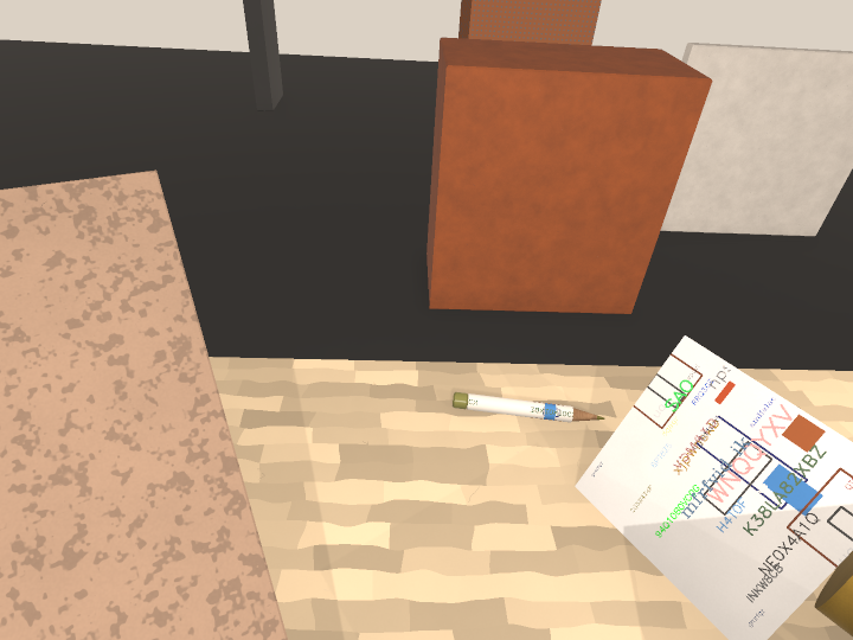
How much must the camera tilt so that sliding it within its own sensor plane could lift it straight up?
37 degrees
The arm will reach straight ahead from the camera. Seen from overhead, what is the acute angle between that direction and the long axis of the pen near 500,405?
85 degrees
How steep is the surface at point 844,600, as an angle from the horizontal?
89 degrees
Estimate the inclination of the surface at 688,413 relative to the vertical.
31 degrees
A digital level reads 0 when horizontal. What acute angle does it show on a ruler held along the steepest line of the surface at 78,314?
37 degrees
